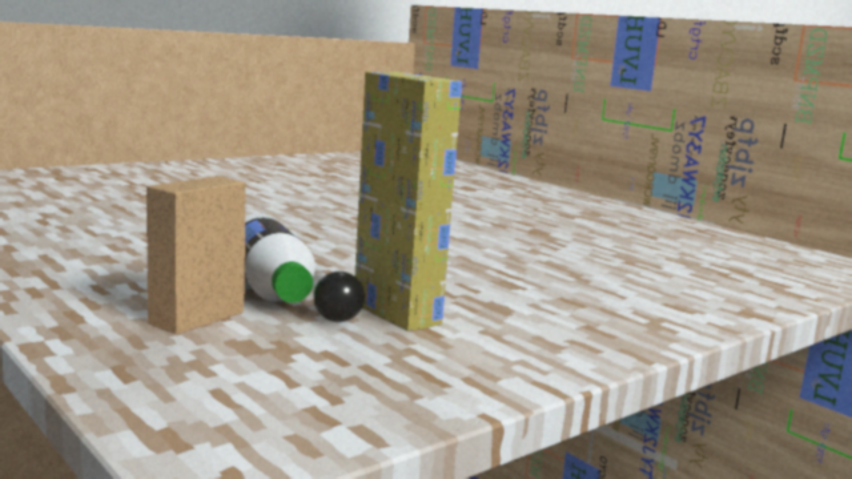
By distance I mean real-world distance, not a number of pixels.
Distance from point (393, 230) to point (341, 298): 6.5 cm
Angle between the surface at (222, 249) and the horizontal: 90°
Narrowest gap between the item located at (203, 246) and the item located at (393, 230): 9.1 cm
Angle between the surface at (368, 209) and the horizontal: 90°
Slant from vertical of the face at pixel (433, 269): 0°
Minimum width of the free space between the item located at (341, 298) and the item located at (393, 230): 1.3 cm
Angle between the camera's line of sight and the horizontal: 14°
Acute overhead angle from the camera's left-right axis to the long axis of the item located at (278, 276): 66°
